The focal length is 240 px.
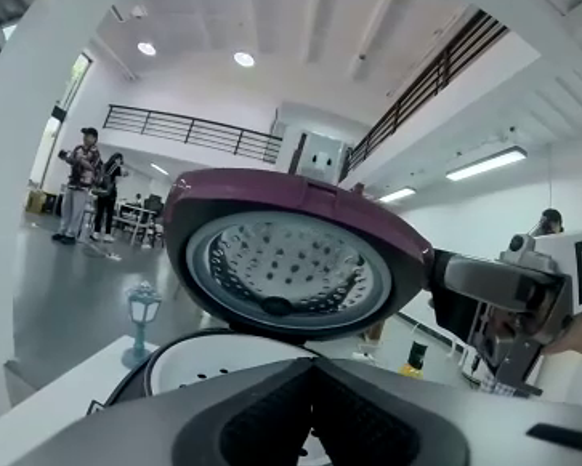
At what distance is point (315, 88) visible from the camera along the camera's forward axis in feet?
21.671

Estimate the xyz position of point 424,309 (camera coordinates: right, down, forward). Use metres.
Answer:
(2.163, 1.260, 3.518)

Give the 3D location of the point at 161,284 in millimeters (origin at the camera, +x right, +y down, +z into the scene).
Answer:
(-1576, 612, 2732)

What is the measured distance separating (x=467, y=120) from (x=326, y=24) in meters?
5.197

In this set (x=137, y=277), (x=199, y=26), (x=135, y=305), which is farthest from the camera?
(x=199, y=26)

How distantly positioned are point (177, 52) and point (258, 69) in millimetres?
2602

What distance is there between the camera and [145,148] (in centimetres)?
621.8

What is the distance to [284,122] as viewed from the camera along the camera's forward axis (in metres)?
7.041

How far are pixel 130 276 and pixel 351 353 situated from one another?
2678mm

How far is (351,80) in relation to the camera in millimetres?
6557

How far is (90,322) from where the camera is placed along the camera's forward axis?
1.488 meters

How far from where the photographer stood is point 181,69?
20.602 ft

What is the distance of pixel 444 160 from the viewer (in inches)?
123.87

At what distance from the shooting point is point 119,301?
1.956m

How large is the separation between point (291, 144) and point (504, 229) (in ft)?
9.125

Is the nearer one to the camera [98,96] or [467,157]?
[467,157]

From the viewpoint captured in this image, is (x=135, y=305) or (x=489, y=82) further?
(x=489, y=82)
